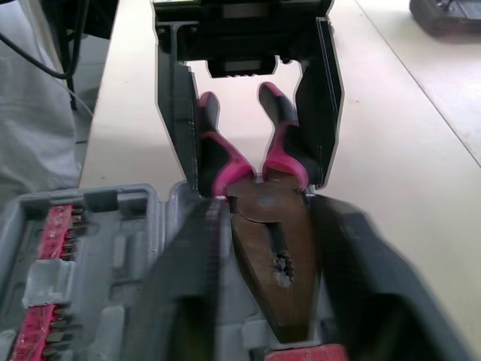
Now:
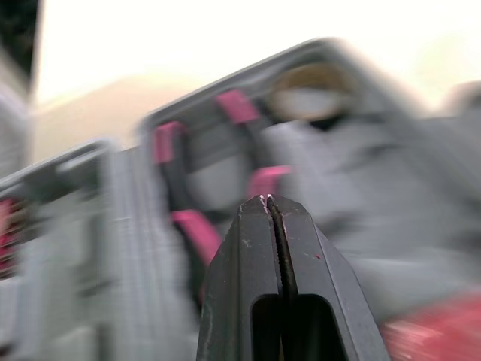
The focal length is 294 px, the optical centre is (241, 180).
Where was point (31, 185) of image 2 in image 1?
[88, 199]
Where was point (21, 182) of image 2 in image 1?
[83, 197]
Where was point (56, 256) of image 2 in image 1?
[99, 255]
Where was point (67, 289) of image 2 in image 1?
[105, 279]
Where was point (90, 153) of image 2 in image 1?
[140, 194]
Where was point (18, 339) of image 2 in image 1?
[70, 300]
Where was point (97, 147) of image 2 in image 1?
[145, 191]
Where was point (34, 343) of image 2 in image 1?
[80, 306]
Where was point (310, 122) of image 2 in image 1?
hidden
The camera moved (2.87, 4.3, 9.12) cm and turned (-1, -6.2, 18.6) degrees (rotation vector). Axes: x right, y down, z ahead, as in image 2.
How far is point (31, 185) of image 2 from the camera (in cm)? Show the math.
Match in image 1: (88, 199)
Lens distortion: small
With the camera's turn undone = (88, 199) rotated by (1, 6.2, -18.6) degrees = (139, 234)
Parallax in x = 139 - 31 = 108 px
Pixels from centre = 139 - 241 = -102 px
Depth = (focal length * move right - pixels from centre * move ahead) / parallax = (294 * 2.87 - (-102) * 9.12) / 108 = (843.78 - (-930.24)) / 108 = 1774.02 / 108 = 16.4 cm
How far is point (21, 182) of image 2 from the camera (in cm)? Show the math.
Match in image 1: (83, 197)
Lens distortion: small
With the camera's turn undone = (83, 197) rotated by (1, 6.2, -18.6) degrees = (134, 233)
Parallax in x = 134 - 21 = 113 px
Pixels from centre = 134 - 241 = -107 px
Depth = (focal length * move right - pixels from centre * move ahead) / parallax = (294 * 2.87 - (-107) * 9.12) / 113 = (843.78 - (-975.84)) / 113 = 1819.62 / 113 = 16.1 cm
